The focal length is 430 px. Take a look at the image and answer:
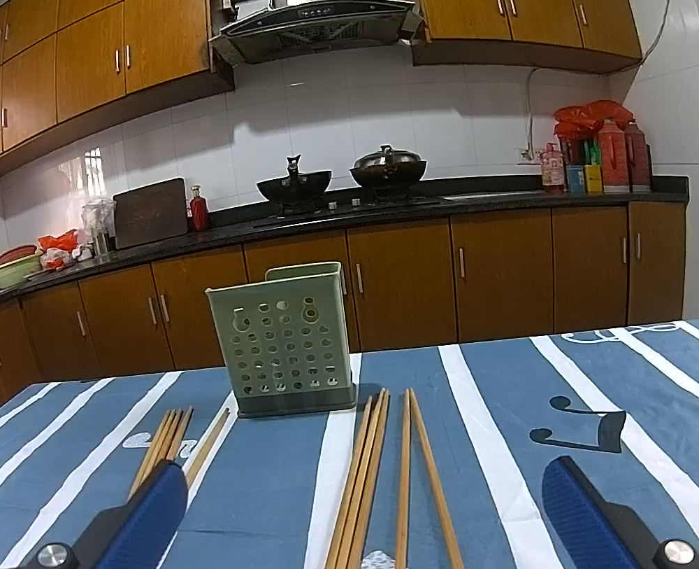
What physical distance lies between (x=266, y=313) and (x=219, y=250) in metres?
1.210

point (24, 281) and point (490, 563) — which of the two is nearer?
point (490, 563)

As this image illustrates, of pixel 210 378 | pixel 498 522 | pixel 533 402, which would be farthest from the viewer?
pixel 210 378

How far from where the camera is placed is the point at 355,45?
1875 millimetres

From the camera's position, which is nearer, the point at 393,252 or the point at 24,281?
the point at 393,252

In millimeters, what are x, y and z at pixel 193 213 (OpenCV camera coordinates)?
(-757, -359, 1985)

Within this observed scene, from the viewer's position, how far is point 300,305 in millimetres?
408

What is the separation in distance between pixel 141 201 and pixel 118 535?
2.236 m

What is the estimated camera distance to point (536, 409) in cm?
37.6

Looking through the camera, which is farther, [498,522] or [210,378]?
[210,378]

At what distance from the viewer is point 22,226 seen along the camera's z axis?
205.4cm

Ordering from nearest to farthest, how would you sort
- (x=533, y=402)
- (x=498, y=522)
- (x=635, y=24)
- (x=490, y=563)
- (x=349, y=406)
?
(x=490, y=563) → (x=498, y=522) → (x=533, y=402) → (x=349, y=406) → (x=635, y=24)

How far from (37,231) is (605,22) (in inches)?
127.77

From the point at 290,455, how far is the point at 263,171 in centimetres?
186.0

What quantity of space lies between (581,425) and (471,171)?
1.888 m

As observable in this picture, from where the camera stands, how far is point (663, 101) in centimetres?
151.5

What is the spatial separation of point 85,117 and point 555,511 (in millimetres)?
2234

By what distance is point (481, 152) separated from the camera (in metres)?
2.024

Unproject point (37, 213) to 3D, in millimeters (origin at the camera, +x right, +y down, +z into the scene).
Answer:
(-1849, -495, 2044)

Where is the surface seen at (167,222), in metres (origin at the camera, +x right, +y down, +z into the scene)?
(-0.913, -0.334, 2.021)

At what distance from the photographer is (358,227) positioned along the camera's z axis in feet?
5.040

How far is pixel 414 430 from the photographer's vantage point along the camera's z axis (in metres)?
0.373

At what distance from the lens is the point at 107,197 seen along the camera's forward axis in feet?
6.701
